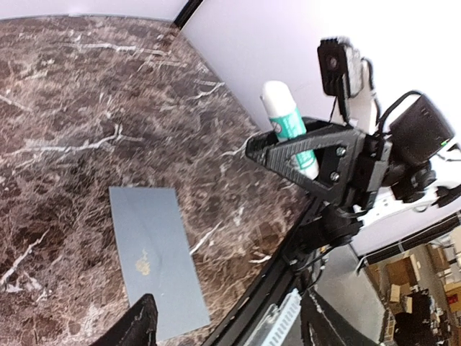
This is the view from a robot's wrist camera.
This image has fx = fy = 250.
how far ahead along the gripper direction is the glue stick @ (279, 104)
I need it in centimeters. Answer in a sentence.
Counting only the direction the gripper points, the glue stick @ (279, 104) is ahead of the jaw tips by 10.5 centimeters.
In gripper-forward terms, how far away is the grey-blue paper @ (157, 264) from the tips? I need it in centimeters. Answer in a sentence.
In the gripper's forward direction, the gap from the tips to the grey-blue paper @ (157, 264) measures 17.5 centimeters.
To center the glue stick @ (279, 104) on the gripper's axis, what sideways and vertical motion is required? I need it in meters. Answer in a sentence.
The sideways and vertical offset from the gripper's axis to the glue stick @ (279, 104) is 0.034 meters to the right and 0.065 meters up.
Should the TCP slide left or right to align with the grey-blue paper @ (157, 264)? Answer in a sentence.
Relative to the end effector, the grey-blue paper @ (157, 264) falls on the left.
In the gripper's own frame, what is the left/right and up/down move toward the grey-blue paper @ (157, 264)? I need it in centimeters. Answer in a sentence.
Aligning the claw with the grey-blue paper @ (157, 264) in the tool frame takes 9.5 centimeters to the left and 15.5 centimeters down.
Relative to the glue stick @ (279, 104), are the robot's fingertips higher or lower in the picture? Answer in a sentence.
The robot's fingertips are lower in the picture.
